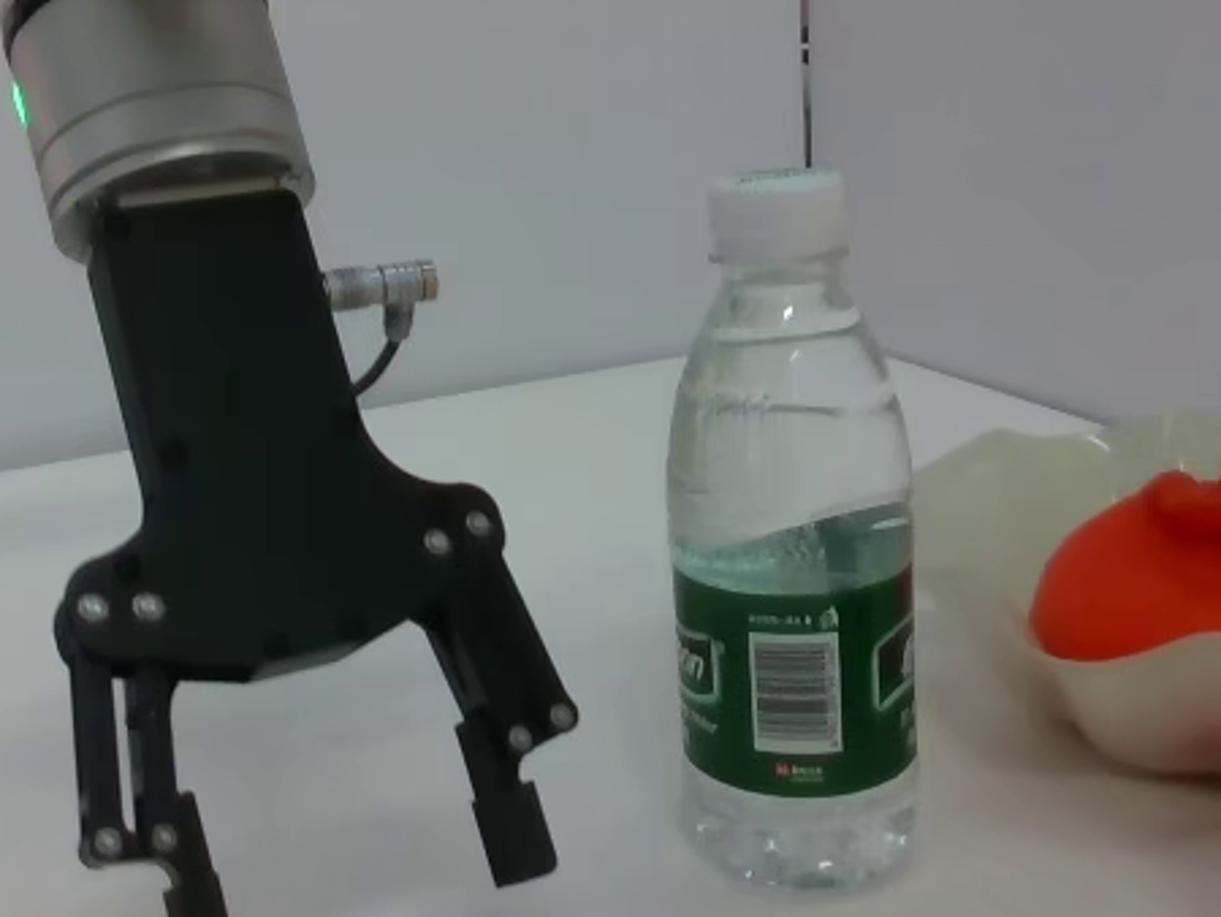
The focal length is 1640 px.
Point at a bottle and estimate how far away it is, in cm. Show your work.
Location: (793, 633)
Edge pixels: (778, 175), (801, 886)
Apparent size = √((801 - 778)² + (886 - 175)²) = 711 px
Real size ≈ 17.7 cm
Depth = focal length · real size / apparent size = 1640 · 17.7 / 711 = 40.8 cm
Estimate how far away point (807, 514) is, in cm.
39.2
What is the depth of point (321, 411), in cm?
33.3
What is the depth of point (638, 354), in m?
0.98
